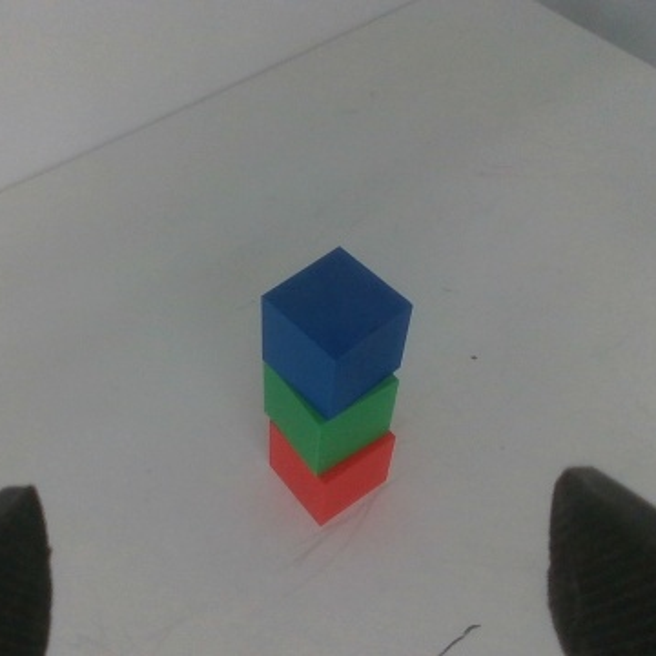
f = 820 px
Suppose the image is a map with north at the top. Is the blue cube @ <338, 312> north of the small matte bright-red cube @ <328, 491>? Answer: yes
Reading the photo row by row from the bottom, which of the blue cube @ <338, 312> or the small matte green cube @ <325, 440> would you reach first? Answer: the small matte green cube
